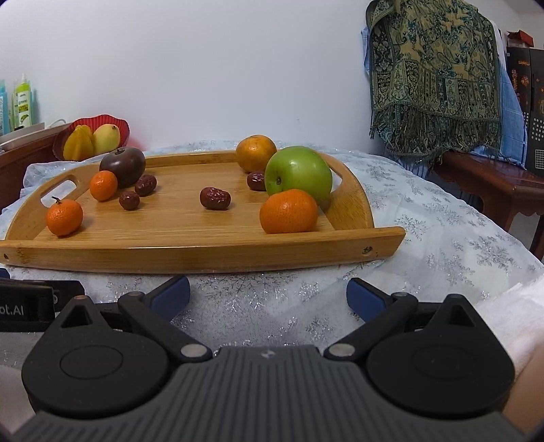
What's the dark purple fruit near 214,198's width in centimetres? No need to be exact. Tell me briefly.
The dark purple fruit near 214,198 is roughly 2 centimeters across.
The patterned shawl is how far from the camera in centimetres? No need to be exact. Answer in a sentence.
Looking through the camera, the patterned shawl is about 54 centimeters away.
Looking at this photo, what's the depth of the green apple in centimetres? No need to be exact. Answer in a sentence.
The estimated depth of the green apple from the camera is 20 centimeters.
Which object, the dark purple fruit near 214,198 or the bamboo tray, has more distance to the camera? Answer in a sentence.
Seen from the camera, of the dark purple fruit near 214,198 and the bamboo tray the further one is the dark purple fruit.
